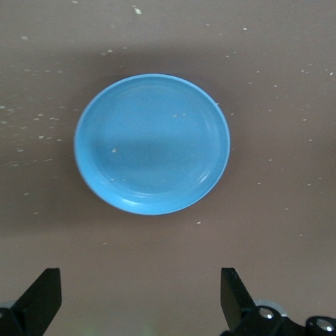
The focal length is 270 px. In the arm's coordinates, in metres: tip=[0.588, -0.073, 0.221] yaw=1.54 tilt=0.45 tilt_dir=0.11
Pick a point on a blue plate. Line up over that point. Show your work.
Blue plate: pixel (151, 144)
Spot straight below the gripper: (139, 132)
Offset right in the image ≈ 0.017 m
Offset up in the image ≈ -0.017 m
Image right, in the arm's axes = (cos(yaw), sin(yaw)) = (cos(1.54), sin(1.54)) = (0.031, 1.000)
Image up, in the arm's axes = (-sin(yaw), cos(yaw)) = (-1.000, 0.031)
Move = offset right · image right + offset up · image up = 0.017 · (0.031, 1.000) + (-0.017) · (-1.000, 0.031) = (0.018, 0.016) m
New position = tip + move = (0.588, -0.073) + (0.018, 0.016) = (0.606, -0.057) m
Distance to move = √(0.018² + 0.016²) = 0.024 m
Already lined up (within 0.02 m)? 0.024 ≥ 0.02, so no
